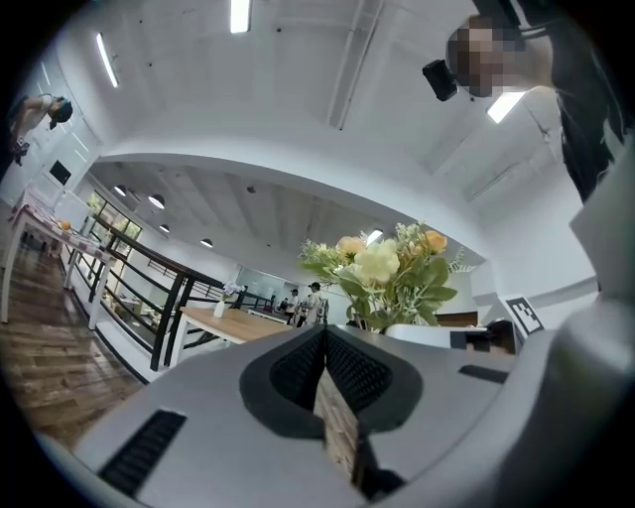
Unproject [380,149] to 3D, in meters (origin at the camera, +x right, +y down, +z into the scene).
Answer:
(0.877, -1.507, 1.820)

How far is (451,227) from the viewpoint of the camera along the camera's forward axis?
1590 mm

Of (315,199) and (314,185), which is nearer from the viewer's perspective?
(314,185)

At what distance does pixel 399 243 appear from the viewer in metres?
0.167

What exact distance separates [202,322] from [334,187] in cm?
154.5

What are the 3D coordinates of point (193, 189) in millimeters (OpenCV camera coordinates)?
(-4230, -2174, 3934)

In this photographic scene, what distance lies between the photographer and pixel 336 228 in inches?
168.50

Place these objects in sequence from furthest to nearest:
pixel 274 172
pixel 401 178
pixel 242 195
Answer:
pixel 242 195
pixel 401 178
pixel 274 172

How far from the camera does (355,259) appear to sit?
0.582ft

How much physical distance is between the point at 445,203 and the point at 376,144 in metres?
1.338

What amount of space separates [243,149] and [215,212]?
4871mm

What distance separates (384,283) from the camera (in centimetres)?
16.5

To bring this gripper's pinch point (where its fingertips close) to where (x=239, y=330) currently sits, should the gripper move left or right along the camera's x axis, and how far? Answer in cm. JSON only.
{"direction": "left", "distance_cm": 54.5}

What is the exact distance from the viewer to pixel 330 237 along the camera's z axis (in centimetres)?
479.1

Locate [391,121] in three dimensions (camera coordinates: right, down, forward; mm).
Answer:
(990, -1827, 1548)

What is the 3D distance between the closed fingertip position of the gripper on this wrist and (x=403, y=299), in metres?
0.099

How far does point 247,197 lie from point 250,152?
295.4 cm

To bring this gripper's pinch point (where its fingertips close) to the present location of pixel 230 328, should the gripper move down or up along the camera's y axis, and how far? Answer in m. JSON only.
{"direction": "down", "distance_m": 0.442}

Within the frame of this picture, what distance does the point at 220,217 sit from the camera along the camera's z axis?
5385 millimetres

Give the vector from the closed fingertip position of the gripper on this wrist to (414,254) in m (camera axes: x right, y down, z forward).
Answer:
(0.102, -0.052, 0.048)

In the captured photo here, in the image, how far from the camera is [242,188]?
3676mm

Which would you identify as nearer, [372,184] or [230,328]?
[230,328]

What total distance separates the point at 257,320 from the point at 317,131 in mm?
2509

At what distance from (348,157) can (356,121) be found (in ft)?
2.296

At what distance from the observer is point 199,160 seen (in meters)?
1.339

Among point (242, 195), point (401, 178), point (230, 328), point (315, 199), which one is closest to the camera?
point (230, 328)

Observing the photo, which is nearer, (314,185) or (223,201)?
(314,185)
